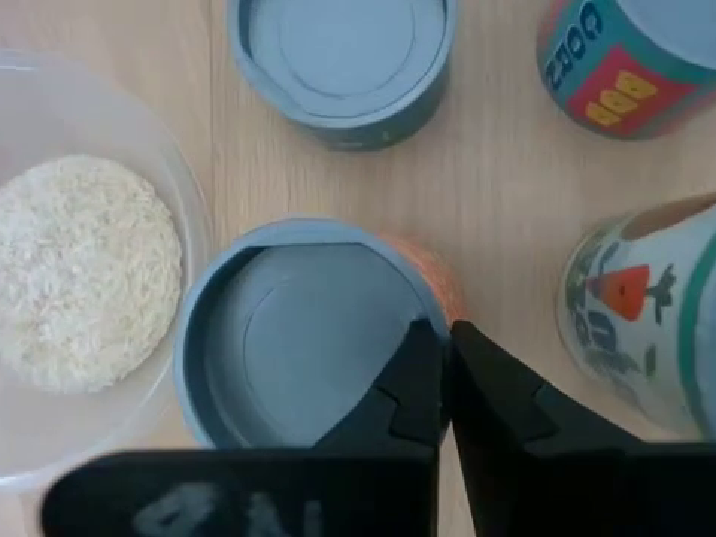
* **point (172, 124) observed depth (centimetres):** 21.7
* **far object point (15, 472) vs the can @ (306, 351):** point (15, 472)
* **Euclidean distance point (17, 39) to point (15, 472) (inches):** 7.3
